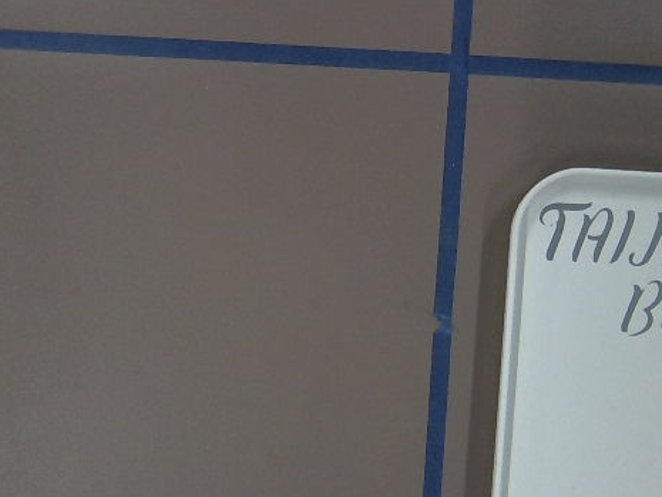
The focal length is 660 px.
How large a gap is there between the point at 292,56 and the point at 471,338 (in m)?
0.17

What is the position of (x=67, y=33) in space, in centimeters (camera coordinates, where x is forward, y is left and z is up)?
(34.0, 13.6, 11.1)

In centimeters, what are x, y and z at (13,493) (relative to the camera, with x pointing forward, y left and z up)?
(34.9, 17.1, -13.2)

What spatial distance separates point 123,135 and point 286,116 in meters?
0.09

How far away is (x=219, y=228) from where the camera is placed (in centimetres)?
34.7

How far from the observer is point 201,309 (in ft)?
1.14

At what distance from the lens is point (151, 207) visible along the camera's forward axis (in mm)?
346

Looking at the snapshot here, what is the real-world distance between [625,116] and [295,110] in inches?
6.78

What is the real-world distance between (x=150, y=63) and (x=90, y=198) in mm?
77

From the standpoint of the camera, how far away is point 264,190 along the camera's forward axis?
34.7cm

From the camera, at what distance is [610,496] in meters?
0.36

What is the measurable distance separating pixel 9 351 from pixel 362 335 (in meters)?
0.19

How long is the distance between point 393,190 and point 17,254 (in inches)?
7.90

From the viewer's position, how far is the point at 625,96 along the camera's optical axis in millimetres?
351

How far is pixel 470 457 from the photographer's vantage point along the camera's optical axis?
356mm

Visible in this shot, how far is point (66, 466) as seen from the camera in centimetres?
34.9

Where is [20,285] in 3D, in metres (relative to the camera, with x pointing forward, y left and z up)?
(0.345, 0.164, -0.020)

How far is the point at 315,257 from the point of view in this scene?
350mm
